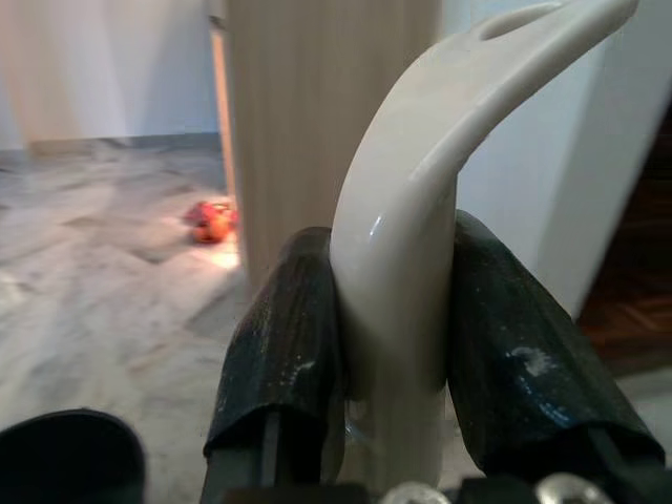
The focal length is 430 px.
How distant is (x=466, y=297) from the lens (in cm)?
6.4

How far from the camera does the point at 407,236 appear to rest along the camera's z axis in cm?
6.1

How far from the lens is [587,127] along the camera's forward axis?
607 mm

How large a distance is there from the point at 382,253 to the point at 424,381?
2.6cm

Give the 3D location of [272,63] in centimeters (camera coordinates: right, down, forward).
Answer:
(-12.9, -36.5, 85.7)

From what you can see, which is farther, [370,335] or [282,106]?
[282,106]

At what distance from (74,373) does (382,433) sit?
1200 mm

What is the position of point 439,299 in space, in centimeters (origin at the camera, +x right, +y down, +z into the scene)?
(1.6, 0.9, 6.7)

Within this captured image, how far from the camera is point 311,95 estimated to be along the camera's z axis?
2.938 feet

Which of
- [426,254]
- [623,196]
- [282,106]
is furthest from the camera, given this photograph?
[282,106]

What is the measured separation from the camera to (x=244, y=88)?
2.842ft

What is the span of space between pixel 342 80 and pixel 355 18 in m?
0.118

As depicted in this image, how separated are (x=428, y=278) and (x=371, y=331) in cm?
1.3

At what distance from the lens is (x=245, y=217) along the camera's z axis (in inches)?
39.06

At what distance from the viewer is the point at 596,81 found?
22.75 inches

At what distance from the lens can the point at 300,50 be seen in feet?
2.813

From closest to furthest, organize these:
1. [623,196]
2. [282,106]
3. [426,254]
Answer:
[426,254] < [623,196] < [282,106]

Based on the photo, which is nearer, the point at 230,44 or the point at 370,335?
the point at 370,335

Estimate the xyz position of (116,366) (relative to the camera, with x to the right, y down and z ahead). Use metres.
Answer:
(-0.554, 0.307, 1.066)

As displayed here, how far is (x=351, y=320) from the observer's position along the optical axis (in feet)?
0.225

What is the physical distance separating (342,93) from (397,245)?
35.68 inches

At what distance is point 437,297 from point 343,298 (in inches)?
0.58

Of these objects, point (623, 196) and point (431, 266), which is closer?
point (431, 266)
